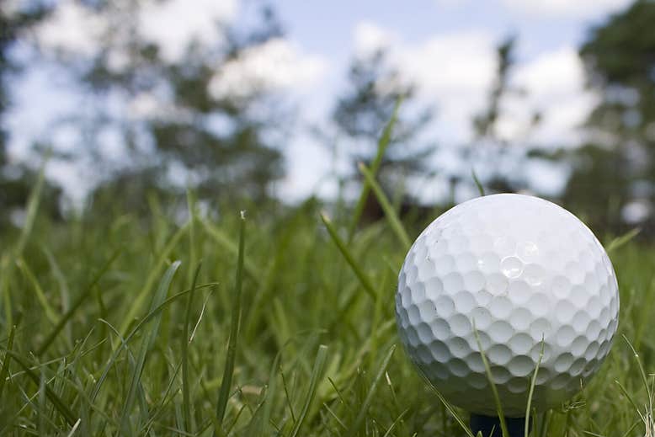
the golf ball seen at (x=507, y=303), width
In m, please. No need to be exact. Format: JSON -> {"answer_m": 0.04}
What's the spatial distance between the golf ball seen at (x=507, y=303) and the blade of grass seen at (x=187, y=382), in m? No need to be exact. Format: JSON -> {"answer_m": 0.06}
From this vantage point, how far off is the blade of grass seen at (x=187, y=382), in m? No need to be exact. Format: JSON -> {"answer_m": 0.15}
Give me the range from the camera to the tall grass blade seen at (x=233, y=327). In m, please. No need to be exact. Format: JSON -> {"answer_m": 0.15}
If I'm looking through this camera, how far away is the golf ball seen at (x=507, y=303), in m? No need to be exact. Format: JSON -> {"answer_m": 0.16}
